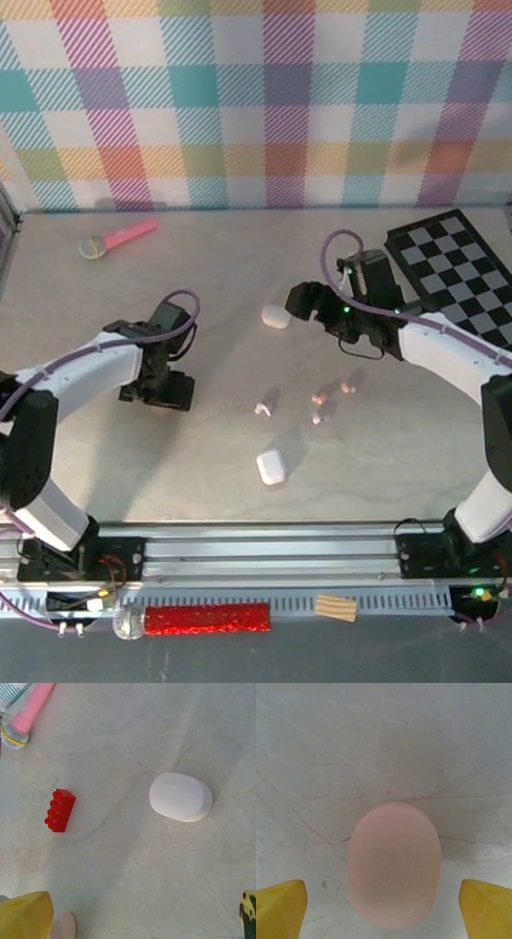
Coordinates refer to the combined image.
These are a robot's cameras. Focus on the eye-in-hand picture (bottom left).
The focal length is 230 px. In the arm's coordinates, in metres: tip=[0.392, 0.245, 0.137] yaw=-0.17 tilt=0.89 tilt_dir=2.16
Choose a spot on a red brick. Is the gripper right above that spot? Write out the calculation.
Red brick: pixel (60, 810)
Spot straight below the gripper: (242, 875)
Gap right in the image ≈ -0.260 m
Gap up in the image ≈ 0.084 m
Image right, in the arm's axes = (cos(yaw), sin(yaw)) = (cos(-0.17), sin(-0.17)) = (0.986, -0.169)
Image up, in the arm's axes = (-sin(yaw), cos(yaw)) = (0.169, 0.986)
Move = gap right × image right + gap up × image up = -0.260 × (0.986, -0.169) + 0.084 × (0.169, 0.986) = (-0.242, 0.127) m
Goal = tip + move = (0.392, 0.245) + (-0.242, 0.127) = (0.150, 0.372) m
Length of the move = √((-0.242)² + 0.127²) = 0.273 m
Lined up (within 0.02 m)? 0.273 ≥ 0.02, so no
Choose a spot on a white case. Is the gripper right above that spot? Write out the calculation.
White case: pixel (180, 797)
Spot straight below the gripper: (242, 875)
Gap right in the image ≈ -0.039 m
Gap up in the image ≈ 0.066 m
Image right, in the arm's axes = (cos(yaw), sin(yaw)) = (cos(-0.17), sin(-0.17)) = (0.986, -0.169)
Image up, in the arm's axes = (-sin(yaw), cos(yaw)) = (0.169, 0.986)
Move = gap right × image right + gap up × image up = -0.039 × (0.986, -0.169) + 0.066 × (0.169, 0.986) = (-0.027, 0.072) m
Goal = tip + move = (0.392, 0.245) + (-0.027, 0.072) = (0.365, 0.317) m
Length of the move = √((-0.027)² + 0.072²) = 0.077 m
Lined up (within 0.02 m)? 0.077 ≥ 0.02, so no
